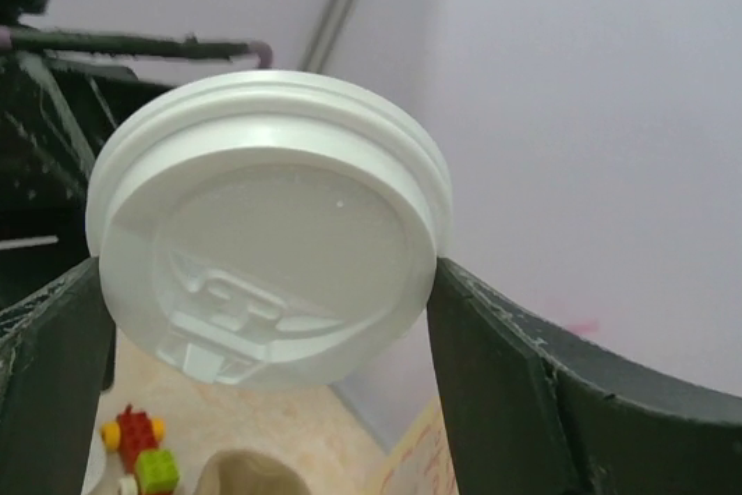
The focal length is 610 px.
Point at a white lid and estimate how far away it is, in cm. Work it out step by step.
Position in the image: (269, 197)
Opposite edges: (86, 212), (445, 246)
Size in the image = √((445 - 86)² + (246 - 212)²) = 361 px
Real size ≈ 8.0 cm
Depth = focal length × real size / size in the image = 610 × 8.0 / 361 = 13.5 cm
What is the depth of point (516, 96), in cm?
68.3
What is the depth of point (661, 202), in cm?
57.5
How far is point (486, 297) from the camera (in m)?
0.115
